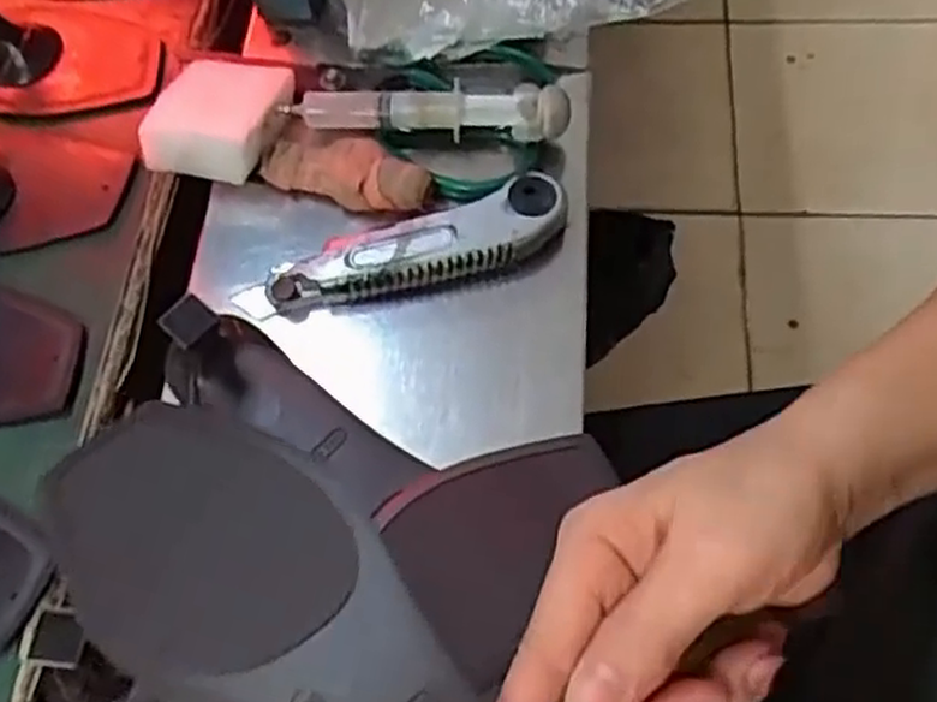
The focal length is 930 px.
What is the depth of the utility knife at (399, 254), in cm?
44.6
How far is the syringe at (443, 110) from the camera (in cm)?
47.4
